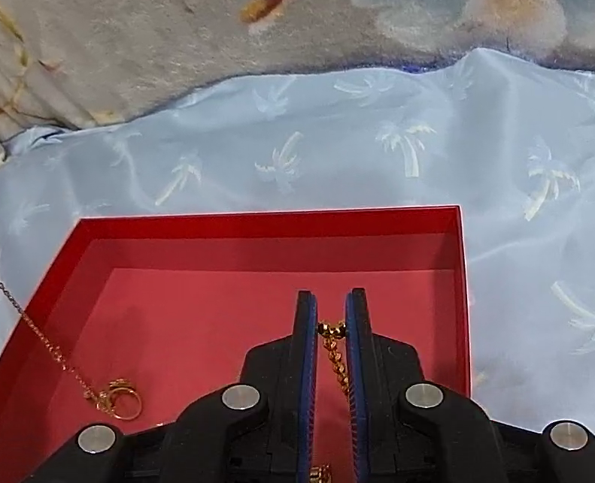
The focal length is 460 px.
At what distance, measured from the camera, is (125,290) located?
30.5cm

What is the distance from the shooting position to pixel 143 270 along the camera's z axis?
312 mm

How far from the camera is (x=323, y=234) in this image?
0.253 m

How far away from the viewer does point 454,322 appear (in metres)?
0.230

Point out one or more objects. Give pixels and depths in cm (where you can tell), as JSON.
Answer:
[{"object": "beaded gold chain", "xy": [336, 356]}, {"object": "red tray", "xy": [256, 224], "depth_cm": 25.8}, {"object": "thin gold necklace", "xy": [30, 326]}]

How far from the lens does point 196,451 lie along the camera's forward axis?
66 mm

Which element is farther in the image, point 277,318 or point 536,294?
point 277,318

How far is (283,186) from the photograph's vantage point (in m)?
0.311

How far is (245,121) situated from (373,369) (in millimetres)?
325

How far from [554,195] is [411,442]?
0.224m

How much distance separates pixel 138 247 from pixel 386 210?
166 millimetres

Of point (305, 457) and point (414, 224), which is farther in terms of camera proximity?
point (414, 224)

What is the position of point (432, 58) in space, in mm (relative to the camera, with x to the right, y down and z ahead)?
(109, -148, 348)

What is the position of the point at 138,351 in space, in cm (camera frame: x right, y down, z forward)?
(-9.7, 6.8, 26.7)

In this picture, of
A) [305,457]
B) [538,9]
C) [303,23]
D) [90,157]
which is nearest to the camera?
[305,457]

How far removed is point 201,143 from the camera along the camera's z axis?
0.377 meters

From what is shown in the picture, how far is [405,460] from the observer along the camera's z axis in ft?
0.225

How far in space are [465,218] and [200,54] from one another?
0.920 feet
